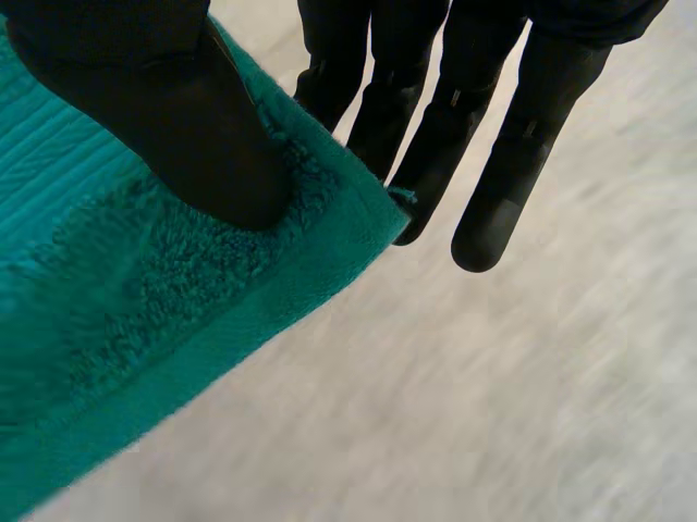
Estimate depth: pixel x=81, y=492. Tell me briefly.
Pixel x=81, y=492 is at a depth of 52.2 cm.

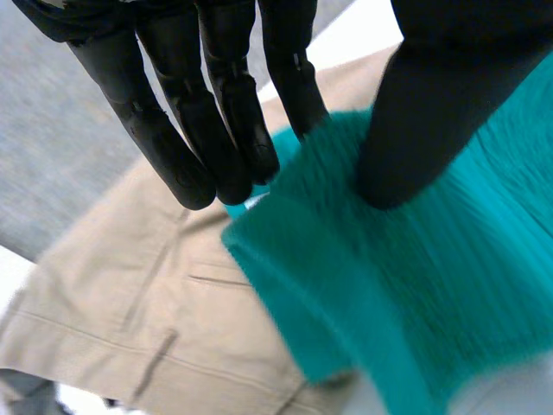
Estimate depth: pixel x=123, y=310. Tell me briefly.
Pixel x=123, y=310 is at a depth of 28.6 cm.

